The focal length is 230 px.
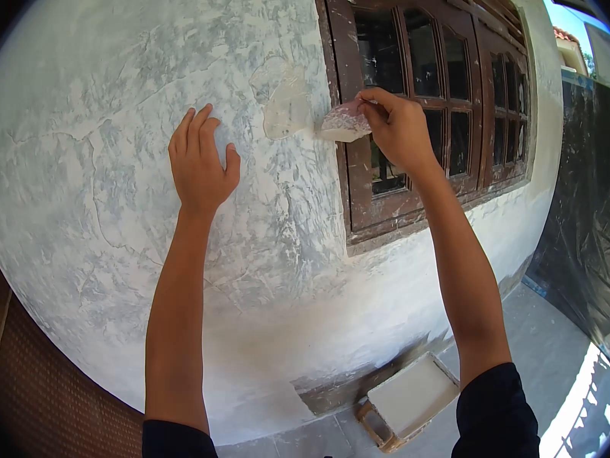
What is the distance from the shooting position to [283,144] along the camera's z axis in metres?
0.353

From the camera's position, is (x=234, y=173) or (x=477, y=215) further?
(x=477, y=215)

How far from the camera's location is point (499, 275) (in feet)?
3.352

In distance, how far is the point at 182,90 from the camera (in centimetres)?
25.8

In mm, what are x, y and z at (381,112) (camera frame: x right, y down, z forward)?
(98, -152, 265)

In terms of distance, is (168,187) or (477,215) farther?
(477,215)

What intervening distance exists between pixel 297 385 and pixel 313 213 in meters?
0.675

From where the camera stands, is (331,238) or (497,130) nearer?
(331,238)

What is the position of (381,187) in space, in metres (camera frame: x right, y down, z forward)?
(0.173, -0.095, 0.506)

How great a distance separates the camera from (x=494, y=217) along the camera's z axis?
68.5 cm

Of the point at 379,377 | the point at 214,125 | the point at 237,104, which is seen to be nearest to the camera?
the point at 214,125

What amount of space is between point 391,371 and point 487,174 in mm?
1067

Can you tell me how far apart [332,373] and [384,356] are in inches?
9.59

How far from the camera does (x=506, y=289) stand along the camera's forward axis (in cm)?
132.5

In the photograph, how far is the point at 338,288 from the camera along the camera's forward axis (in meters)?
0.531

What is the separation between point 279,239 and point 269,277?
8.7cm

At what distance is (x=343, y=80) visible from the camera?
0.362 metres

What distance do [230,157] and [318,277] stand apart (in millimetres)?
309

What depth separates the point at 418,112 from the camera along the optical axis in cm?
23.6

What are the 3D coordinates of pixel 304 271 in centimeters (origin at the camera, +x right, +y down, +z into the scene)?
(-0.1, 8.7, 47.5)

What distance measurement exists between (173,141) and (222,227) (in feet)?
0.539

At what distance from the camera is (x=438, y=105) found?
0.445 m

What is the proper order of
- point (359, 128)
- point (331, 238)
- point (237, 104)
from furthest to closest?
point (331, 238) > point (359, 128) > point (237, 104)
